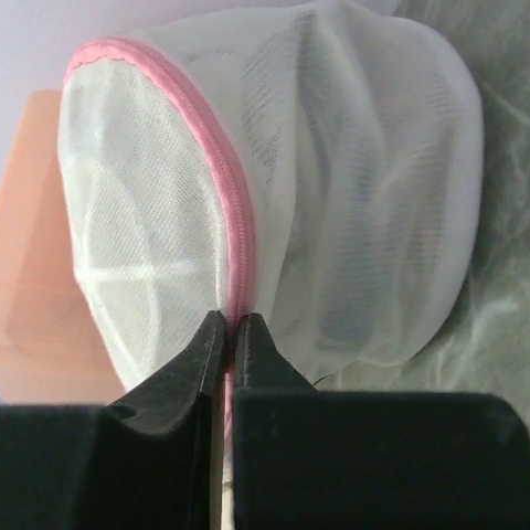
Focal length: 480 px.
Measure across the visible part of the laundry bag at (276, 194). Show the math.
Physical span ~ 16.1 cm
Edges: (68, 215), (481, 175)
Span in pixels = sqrt((481 - 68)**2 + (215 - 175)**2) = 415 px
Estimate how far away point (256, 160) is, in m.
0.15
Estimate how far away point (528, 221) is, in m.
0.16
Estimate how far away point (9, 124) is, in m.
0.39
